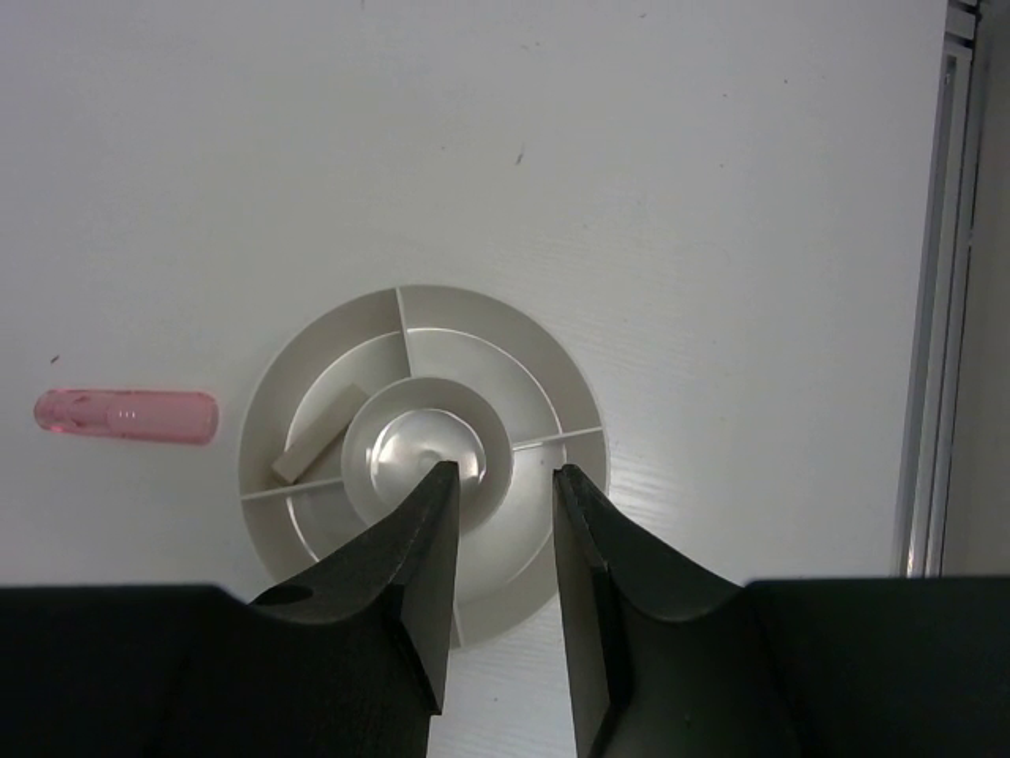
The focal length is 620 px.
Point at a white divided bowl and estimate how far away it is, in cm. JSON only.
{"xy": [521, 324], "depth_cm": 26.7}
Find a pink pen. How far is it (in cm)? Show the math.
Position in the image: (125, 417)
Edges: (33, 411), (218, 419)
Size in the image = √((218 − 33)² + (419 − 411)²) = 185 px
Physical size ≈ 9.0 cm
Distance = focal length × physical size / size in the image = 620 × 9.0 / 185 = 30.2 cm
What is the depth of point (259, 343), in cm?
33.4
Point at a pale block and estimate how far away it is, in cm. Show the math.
Position in the image: (311, 441)
Edges: (279, 477), (362, 390)
Size in the image = √((362 − 279)² + (477 − 390)²) = 120 px
Physical size ≈ 4.9 cm
Distance = focal length × physical size / size in the image = 620 × 4.9 / 120 = 25.3 cm
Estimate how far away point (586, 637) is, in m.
0.084
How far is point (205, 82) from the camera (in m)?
0.351
